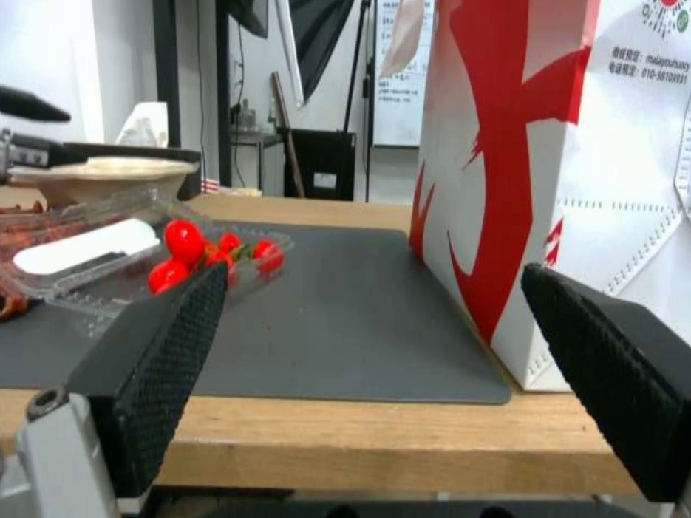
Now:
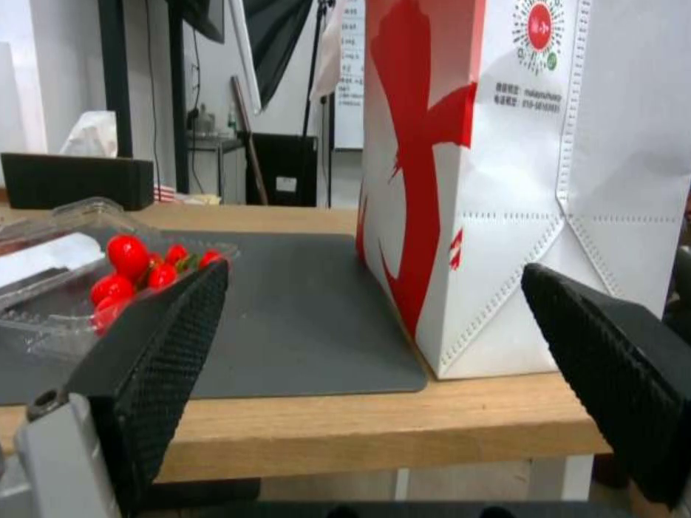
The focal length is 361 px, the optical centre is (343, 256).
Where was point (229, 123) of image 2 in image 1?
[269, 119]
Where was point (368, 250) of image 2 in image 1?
[428, 245]
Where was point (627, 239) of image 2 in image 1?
out of view
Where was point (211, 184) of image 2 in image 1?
[252, 178]
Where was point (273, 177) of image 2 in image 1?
[311, 173]
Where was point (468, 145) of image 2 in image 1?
[575, 122]
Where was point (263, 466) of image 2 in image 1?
[335, 478]
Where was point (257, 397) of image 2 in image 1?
[324, 398]
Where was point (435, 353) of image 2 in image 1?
[521, 361]
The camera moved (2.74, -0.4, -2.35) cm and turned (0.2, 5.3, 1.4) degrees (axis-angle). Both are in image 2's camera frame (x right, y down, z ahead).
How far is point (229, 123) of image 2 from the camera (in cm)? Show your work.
Match in image 1: (269, 119)
Lens distortion: small, but non-square pixels can throw off triangulation
Depth ~ 271.0 cm
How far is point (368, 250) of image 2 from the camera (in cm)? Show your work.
Match in image 1: (428, 245)
Lens distortion: small
Corrected for the turn = (428, 245) rotated by (-0.2, -5.3, -1.4) degrees = (393, 245)
Disparity in x = 393 - 368 = 25 px
Pixels from centre = 393 - 343 = 50 px
Depth = (focal length * move right - pixels from centre * move ahead) / disparity = (361 * 2.74 - 50 * (-2.35)) / 25 = (989.14 - (-117.5)) / 25 = 1106.64 / 25 = 44.3 cm
